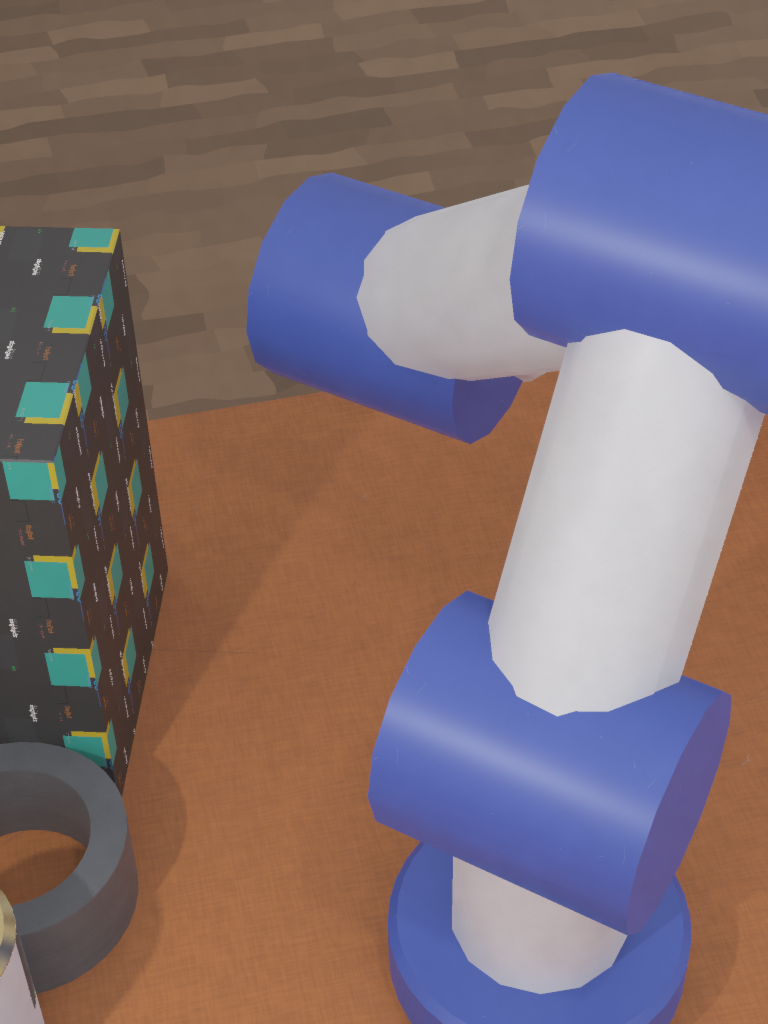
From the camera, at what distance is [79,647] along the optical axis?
0.822m

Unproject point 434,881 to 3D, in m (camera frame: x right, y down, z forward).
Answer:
(0.023, 0.168, 0.829)

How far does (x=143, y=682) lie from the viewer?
0.956 meters

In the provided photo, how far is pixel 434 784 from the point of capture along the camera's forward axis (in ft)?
2.307

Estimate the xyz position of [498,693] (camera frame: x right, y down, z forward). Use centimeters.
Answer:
(4.4, 7.0, 69.8)

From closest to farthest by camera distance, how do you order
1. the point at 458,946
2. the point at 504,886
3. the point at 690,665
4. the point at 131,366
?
the point at 504,886 → the point at 458,946 → the point at 131,366 → the point at 690,665

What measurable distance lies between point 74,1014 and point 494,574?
0.338 m

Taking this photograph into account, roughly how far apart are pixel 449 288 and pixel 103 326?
166 mm

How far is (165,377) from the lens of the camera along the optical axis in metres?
2.367

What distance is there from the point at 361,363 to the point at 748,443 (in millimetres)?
233

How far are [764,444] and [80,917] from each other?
50.7 centimetres

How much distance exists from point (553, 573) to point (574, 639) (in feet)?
0.085

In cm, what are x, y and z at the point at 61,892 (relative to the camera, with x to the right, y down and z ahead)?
(-14.4, 16.9, 81.1)

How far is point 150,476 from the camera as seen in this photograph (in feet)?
3.137

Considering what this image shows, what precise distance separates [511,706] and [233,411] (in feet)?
1.522

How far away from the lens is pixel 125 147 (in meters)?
2.754

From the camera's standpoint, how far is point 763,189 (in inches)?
24.61

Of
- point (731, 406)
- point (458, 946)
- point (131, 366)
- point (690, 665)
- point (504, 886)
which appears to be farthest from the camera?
point (690, 665)

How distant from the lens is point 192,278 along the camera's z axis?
2518 mm

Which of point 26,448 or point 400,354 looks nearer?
point 26,448

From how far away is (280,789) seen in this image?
910 millimetres

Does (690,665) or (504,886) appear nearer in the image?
(504,886)
